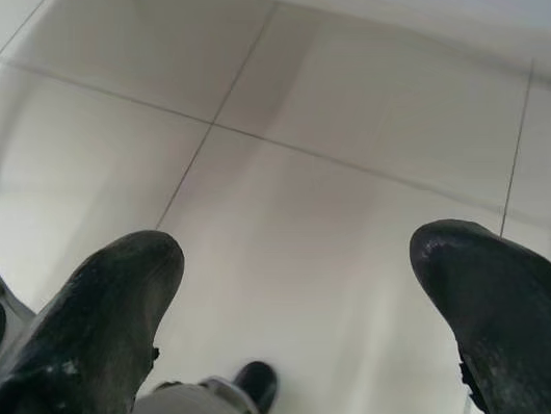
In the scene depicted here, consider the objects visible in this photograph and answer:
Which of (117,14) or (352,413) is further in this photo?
(117,14)

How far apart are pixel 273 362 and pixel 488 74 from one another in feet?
2.308

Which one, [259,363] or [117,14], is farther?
[117,14]

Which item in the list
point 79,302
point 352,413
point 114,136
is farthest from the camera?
point 114,136

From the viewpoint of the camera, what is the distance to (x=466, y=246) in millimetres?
83

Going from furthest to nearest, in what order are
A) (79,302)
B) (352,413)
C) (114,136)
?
(114,136) > (352,413) > (79,302)

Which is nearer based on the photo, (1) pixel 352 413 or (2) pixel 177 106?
(1) pixel 352 413

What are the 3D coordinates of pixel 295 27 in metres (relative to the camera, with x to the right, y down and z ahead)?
(0.044, -0.394, 0.918)

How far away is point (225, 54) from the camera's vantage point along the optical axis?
0.886 metres

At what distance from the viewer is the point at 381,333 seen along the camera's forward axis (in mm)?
642

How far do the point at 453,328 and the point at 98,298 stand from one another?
0.071m

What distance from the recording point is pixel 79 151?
0.829 m

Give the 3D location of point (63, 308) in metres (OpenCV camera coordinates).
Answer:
(-0.032, 0.015, 0.063)

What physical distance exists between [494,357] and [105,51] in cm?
99.5

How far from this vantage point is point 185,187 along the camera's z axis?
0.789m

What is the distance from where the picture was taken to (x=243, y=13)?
36.79 inches

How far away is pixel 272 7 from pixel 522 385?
3.301ft

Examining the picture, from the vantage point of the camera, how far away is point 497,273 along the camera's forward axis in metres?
0.074

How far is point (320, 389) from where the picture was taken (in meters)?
0.615

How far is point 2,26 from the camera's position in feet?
3.088

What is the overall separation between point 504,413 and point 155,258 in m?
0.069

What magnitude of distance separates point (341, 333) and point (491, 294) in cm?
60.2

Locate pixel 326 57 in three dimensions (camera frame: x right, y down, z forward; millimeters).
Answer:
(108, -314, 884)
